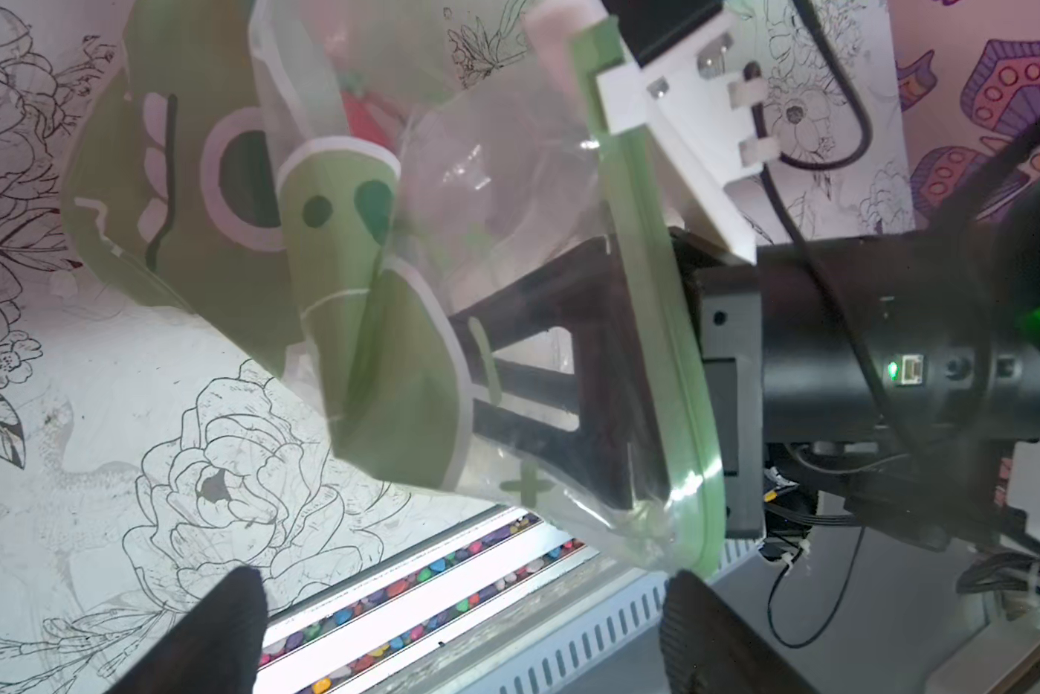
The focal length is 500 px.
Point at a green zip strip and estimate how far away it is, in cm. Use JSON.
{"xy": [597, 52], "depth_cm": 12.4}
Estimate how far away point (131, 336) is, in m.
0.240
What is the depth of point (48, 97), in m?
0.227
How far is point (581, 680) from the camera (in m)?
0.346
